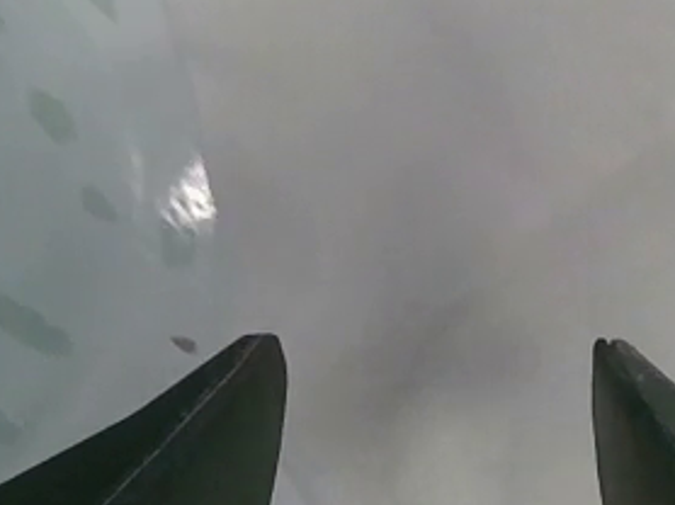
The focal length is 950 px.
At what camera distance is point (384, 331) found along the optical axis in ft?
0.676

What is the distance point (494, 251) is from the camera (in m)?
0.197

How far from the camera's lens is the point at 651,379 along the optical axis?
11.4cm

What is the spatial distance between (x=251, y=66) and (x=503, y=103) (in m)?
0.052

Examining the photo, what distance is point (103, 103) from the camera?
0.664ft

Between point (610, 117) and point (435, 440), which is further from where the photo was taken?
point (435, 440)

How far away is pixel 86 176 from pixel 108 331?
35mm

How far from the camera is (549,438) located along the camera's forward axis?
0.206m

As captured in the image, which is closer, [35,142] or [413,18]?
[413,18]

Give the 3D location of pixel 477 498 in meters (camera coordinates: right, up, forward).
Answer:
(0.032, -0.055, 0.214)

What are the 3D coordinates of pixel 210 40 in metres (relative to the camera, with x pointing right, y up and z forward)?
(-0.025, 0.043, 0.195)

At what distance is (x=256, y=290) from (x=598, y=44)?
0.088m

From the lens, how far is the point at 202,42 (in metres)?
0.195

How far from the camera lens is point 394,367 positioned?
0.208 m

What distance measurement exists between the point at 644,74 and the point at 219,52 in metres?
0.086

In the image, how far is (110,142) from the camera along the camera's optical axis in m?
0.204

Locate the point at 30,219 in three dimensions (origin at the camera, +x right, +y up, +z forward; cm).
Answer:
(-6.4, 0.7, 21.2)

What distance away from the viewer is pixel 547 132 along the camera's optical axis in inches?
7.39

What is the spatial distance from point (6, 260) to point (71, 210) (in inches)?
0.76

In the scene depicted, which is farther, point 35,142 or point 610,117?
point 35,142

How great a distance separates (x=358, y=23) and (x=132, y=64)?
4.7cm
